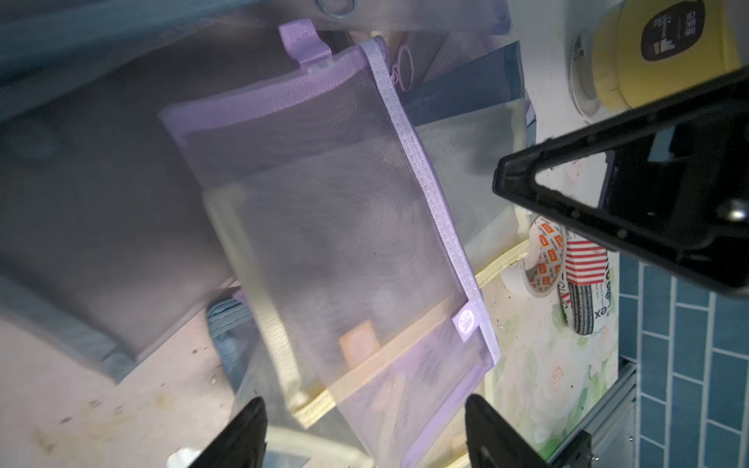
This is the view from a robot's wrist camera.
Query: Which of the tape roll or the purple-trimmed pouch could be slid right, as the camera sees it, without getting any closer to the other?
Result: the tape roll
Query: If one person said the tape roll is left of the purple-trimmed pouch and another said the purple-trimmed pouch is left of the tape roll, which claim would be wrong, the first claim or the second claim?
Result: the first claim
